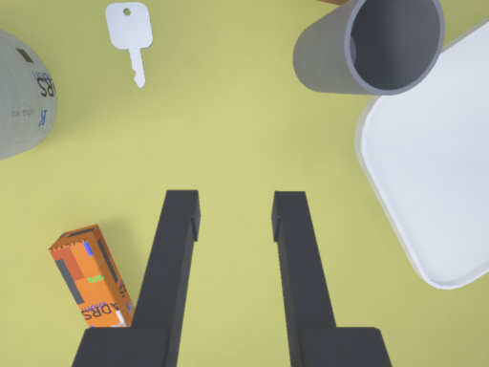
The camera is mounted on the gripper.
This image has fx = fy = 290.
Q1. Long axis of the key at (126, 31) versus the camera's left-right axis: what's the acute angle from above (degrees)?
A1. 85

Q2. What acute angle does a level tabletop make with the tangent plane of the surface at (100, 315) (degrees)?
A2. 0

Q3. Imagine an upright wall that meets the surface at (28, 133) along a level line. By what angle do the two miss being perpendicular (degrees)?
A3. 90

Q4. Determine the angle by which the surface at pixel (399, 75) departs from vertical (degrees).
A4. 0

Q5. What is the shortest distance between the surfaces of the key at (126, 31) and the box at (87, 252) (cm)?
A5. 10

